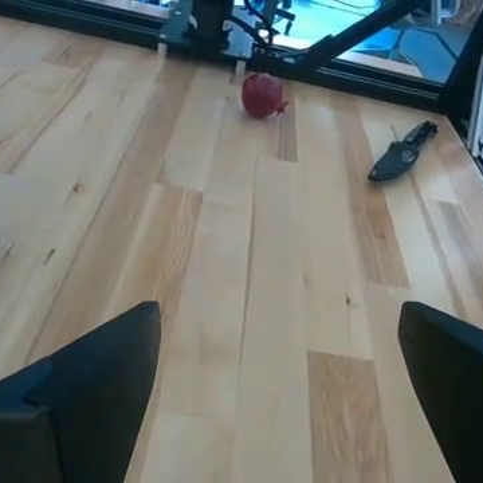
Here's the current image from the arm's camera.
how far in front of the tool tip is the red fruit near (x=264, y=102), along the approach About 420 millimetres.
